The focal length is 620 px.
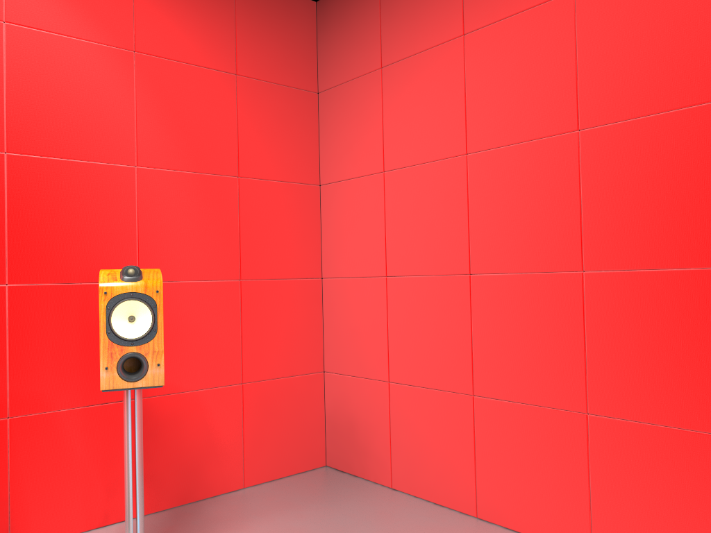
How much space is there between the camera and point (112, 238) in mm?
2580

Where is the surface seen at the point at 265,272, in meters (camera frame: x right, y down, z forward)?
(-0.45, 0.03, 3.07)

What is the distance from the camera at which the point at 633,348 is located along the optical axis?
2.03 meters

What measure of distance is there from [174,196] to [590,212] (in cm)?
175

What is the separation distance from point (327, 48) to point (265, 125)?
0.56 m

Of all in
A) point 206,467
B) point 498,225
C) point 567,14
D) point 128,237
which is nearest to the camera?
point 567,14

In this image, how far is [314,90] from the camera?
10.9 feet

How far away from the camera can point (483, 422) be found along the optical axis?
2.50 metres

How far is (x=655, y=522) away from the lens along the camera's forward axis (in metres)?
1.98

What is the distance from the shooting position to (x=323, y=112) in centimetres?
329

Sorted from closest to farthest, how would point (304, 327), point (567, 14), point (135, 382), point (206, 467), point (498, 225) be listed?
point (135, 382)
point (567, 14)
point (498, 225)
point (206, 467)
point (304, 327)

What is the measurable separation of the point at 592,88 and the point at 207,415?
211 cm

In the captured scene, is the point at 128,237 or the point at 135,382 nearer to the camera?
the point at 135,382

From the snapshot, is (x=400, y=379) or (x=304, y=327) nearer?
(x=400, y=379)

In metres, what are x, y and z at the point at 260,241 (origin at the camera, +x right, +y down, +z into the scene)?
(-0.47, -0.12, 3.06)

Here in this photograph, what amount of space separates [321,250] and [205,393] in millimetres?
962

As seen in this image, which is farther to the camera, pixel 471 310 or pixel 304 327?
pixel 304 327

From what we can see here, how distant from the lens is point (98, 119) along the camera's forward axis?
2.56 m

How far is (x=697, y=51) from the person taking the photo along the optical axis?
1.88 meters

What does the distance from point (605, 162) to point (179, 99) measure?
1.84 meters

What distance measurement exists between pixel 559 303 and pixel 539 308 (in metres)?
0.09

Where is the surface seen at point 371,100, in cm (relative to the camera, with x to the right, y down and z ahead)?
(8, -81, 300)

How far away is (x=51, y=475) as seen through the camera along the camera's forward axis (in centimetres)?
240
